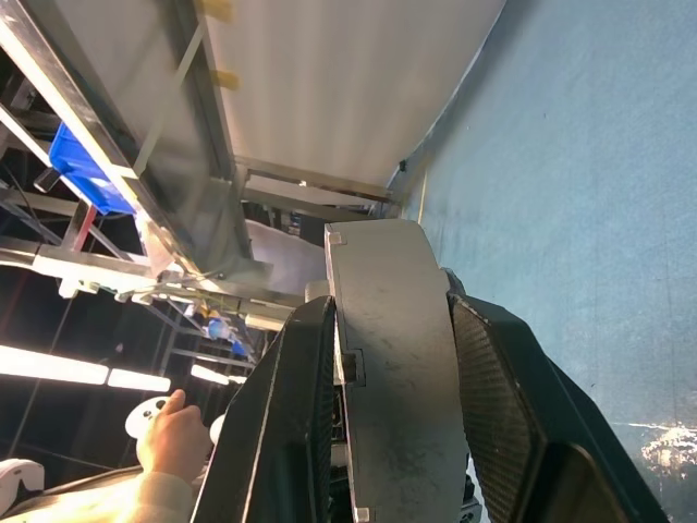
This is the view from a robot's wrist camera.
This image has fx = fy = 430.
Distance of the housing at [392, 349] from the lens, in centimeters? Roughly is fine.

9 centimeters

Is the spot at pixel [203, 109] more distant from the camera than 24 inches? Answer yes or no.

yes

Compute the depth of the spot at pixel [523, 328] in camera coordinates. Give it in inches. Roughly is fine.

3 inches

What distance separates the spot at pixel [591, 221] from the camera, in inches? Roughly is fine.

13 inches

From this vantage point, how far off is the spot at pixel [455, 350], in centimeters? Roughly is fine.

9 centimeters

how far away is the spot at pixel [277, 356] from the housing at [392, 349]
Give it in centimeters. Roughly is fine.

3 centimeters

